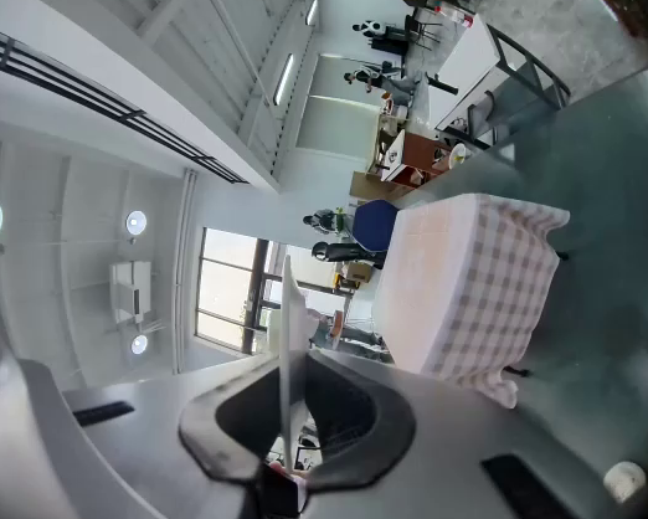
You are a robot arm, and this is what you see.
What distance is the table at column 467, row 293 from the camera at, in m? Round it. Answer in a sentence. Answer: From where the picture was taken, the table at column 467, row 293 is about 0.45 m away.
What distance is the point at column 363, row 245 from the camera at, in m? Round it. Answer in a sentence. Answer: From where the picture was taken, the point at column 363, row 245 is about 1.62 m away.
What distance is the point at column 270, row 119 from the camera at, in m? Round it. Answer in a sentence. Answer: From where the picture was taken, the point at column 270, row 119 is about 3.14 m away.
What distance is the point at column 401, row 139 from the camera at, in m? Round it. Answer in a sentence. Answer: From where the picture was taken, the point at column 401, row 139 is about 1.73 m away.
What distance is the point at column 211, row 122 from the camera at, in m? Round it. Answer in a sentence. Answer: From where the picture was taken, the point at column 211, row 122 is about 1.43 m away.
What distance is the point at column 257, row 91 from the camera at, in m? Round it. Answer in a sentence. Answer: From where the picture was taken, the point at column 257, row 91 is about 2.18 m away.
